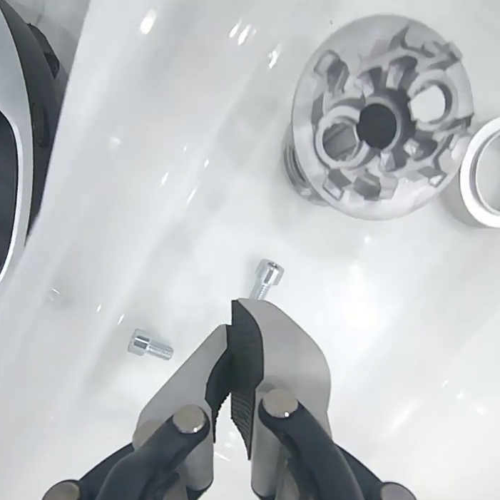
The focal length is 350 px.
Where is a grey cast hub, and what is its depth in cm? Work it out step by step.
Position in the image: (384, 144)
Opposite edges: (348, 214), (413, 20)
Size in pixels = sqrt((413 - 348)**2 + (214 - 20)**2) = 205 px
Actual size ~ 5.5 cm
Distance from the camera = focal length * actual size / size in pixels = 350 * 5.5 / 205 = 9.4 cm
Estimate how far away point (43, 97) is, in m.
0.449
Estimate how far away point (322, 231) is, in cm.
16.6
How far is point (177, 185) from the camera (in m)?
0.156
